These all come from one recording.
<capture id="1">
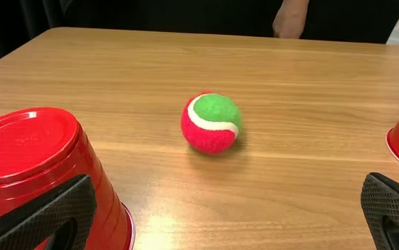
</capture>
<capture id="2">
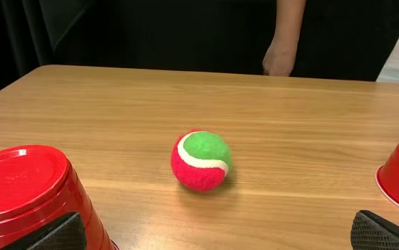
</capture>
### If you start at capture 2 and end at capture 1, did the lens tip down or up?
Down.

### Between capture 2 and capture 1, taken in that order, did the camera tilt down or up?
Down.

